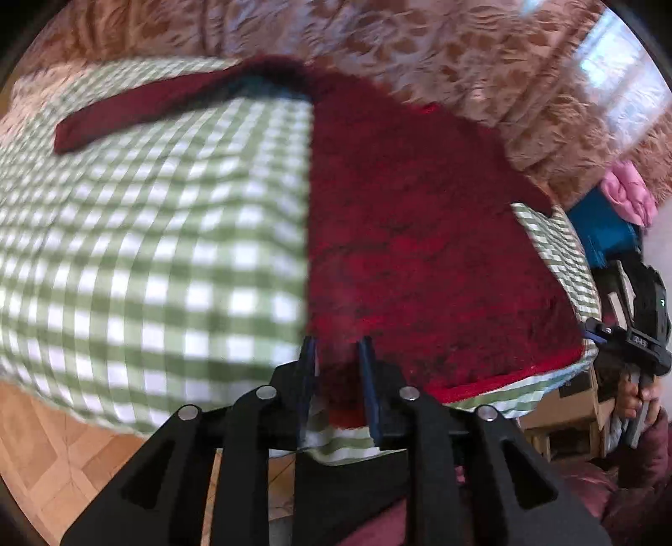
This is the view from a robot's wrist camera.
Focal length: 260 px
**Give the 3D distance separating pixel (138, 203) and pixel (271, 115). (in centimeters) Number only.**
19.0

**Depth to pixel (400, 402), please. (in centimeters) Number only.**
7.2

**depth of pixel (383, 435)
(in centimeters) Number only.**
6.3

**Work out how far pixel (138, 203) is from the camera's viewpoint. (in centimeters) Number only.**
14.2

**What's the distance to pixel (271, 115) from the camera position (centimeters)? Number only.**
25.2

